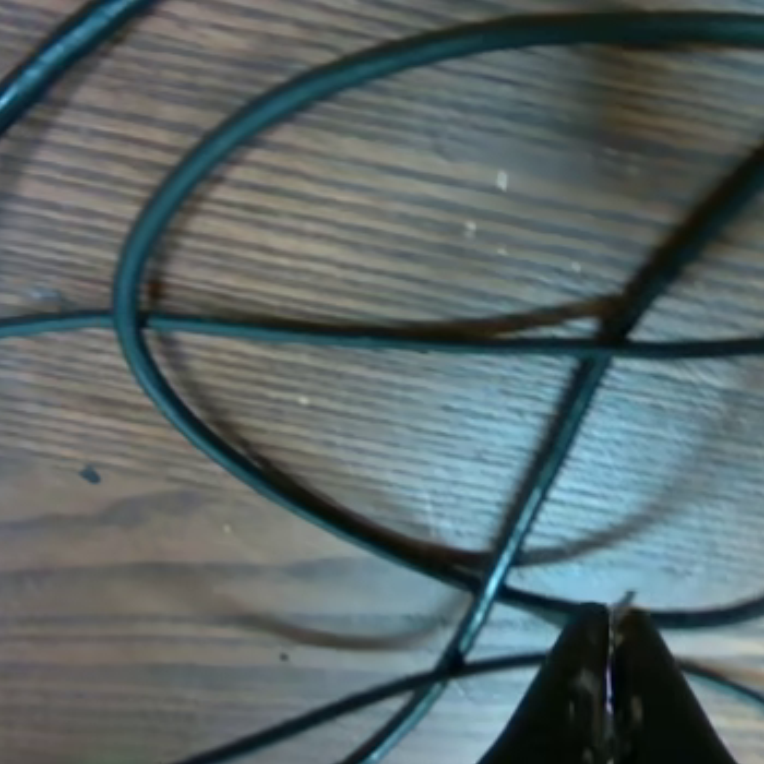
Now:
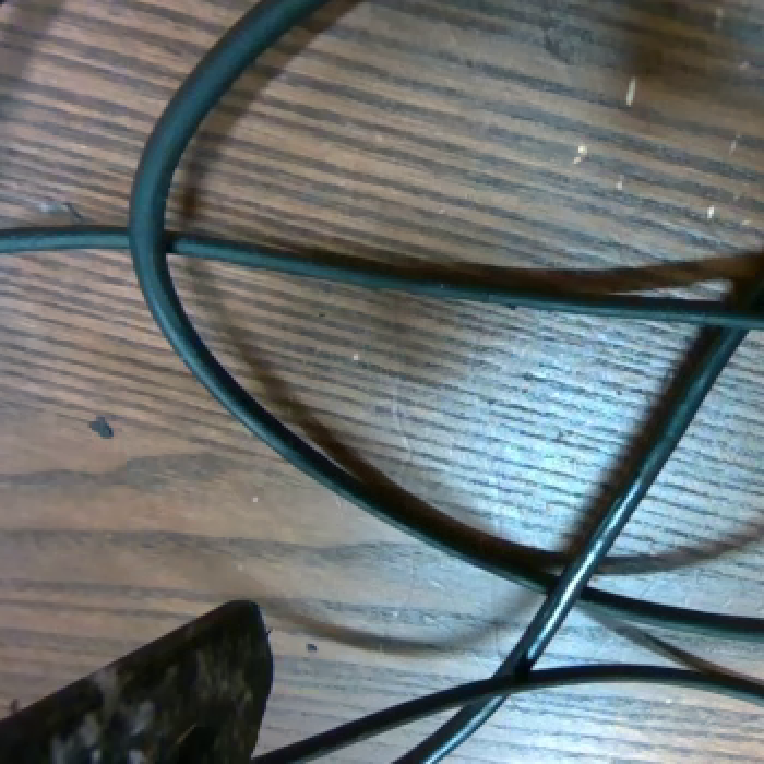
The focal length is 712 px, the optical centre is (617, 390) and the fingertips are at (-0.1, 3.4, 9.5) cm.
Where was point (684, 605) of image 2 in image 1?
[592, 595]
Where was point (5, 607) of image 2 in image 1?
[8, 643]
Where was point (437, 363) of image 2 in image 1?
[371, 401]
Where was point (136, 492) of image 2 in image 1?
[122, 529]
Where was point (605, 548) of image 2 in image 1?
[519, 547]
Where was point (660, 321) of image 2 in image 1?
[547, 356]
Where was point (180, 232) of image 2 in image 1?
[150, 310]
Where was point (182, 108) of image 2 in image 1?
[148, 215]
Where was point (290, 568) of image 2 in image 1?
[260, 586]
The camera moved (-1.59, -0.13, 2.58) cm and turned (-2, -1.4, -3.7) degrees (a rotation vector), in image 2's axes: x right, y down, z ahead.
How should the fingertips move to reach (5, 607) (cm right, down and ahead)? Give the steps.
Match in image 1: (8, 643)
Lens distortion: small
Corrected for the turn = (8, 643) rotated by (2, 1.4, 3.7) degrees = (30, 573)
Disparity in y = 573 - 607 = -34 px
Pixels from centre = 573 - 390 = 183 px
Depth = (focal length * move down - pixels from centre * move ahead) / disparity = (712 * (-0.13) - 183 * 2.58) / (-34) = (-92.56 - 472.14) / (-34) = -564.7 / (-34) = 16.6 cm
Right of the camera ≈ -14.5 cm
Down from the camera ≈ 5.1 cm
Offset = (right, down, depth) - fingertips = (-14.5, 5.1, 16.6) - (-0.1, 3.4, 9.5) = (-14.4, 1.7, 7.1) cm
Between the fingers? no
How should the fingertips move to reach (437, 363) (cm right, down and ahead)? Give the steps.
Match in image 1: (371, 401)
Lens distortion: small
Corrected for the turn = (371, 401) rotated by (2, 1.4, 3.7) degrees = (391, 361)
Disparity in x = 391 - 437 = -46 px
Pixels from centre = 391 - 617 = -226 px
Depth = (focal length * move right - pixels from centre * move ahead) / disparity = (712 * (-1.59) - (-226) * 2.58) / (-46) = (-1132.08 - (-583.08)) / (-46) = -549 / (-46) = 11.9 cm
Right of the camera = (x - centre x) * depth / focal length = (437 - 617) * 11.9 / 712 = -3.0 cm
Down from the camera = (y - centre y) * depth / focal length = (363 - 390) * 11.9 / 712 = -0.5 cm
Offset = (right, down, depth) - fingertips = (-3.0, -0.5, 11.9) - (-0.1, 3.4, 9.5) = (-2.9, -3.9, 2.4) cm
Between the fingers? no
